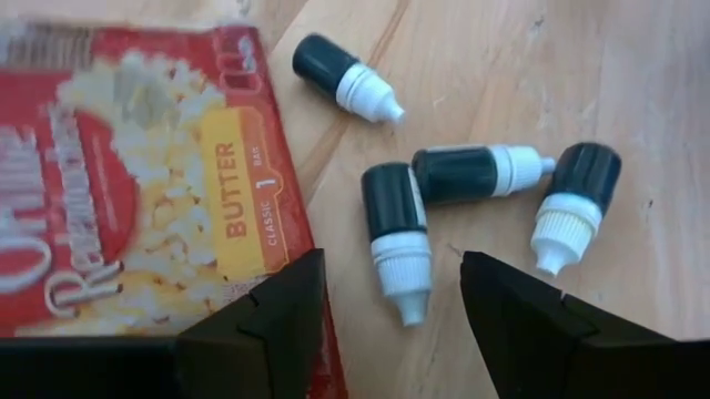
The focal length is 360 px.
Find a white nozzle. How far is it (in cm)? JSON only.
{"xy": [570, 216], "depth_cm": 10.0}
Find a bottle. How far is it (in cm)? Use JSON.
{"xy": [326, 65], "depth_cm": 12.7}
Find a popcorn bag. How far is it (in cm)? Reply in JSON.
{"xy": [153, 221], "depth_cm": 9.8}
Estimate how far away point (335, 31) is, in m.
0.155
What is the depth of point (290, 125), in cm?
13.2
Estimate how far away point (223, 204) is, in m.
0.101
